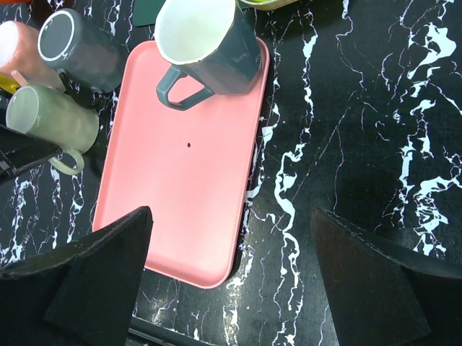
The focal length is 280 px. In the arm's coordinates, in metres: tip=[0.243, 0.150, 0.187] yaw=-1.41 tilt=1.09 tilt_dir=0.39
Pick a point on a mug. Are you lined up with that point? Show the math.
Mug: at (212, 48)
Going straight down, the gripper lands at: (298, 218)
Gap right in the image ≈ -0.040 m
Gap up in the image ≈ 0.140 m
Image right, in the arm's axes = (cos(yaw), sin(yaw)) = (cos(-1.41), sin(-1.41)) = (0.160, -0.987)
Image up, in the arm's axes = (-sin(yaw), cos(yaw)) = (0.987, 0.160)
Move = gap right × image right + gap up × image up = -0.040 × (0.160, -0.987) + 0.140 × (0.987, 0.160) = (0.132, 0.062) m
Target = tip + move = (0.243, 0.150) + (0.132, 0.062) = (0.375, 0.212) m
Length of the move = √(0.132² + 0.062²) = 0.146 m
Lined up (within 0.02 m)? 0.146 ≥ 0.02, so no
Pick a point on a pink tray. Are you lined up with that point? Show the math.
Pink tray: at (177, 162)
Going straight down, the gripper lands at: (298, 218)
Gap right in the image ≈ -0.154 m
Gap up in the image ≈ 0.076 m
Image right, in the arm's axes = (cos(yaw), sin(yaw)) = (cos(-1.41), sin(-1.41)) = (0.160, -0.987)
Image up, in the arm's axes = (-sin(yaw), cos(yaw)) = (0.987, 0.160)
Move = gap right × image right + gap up × image up = -0.154 × (0.160, -0.987) + 0.076 × (0.987, 0.160) = (0.050, 0.164) m
Target = tip + move = (0.243, 0.150) + (0.050, 0.164) = (0.293, 0.314) m
Length of the move = √(0.050² + 0.164²) = 0.171 m
Lined up (within 0.02 m)? 0.171 ≥ 0.02, so no
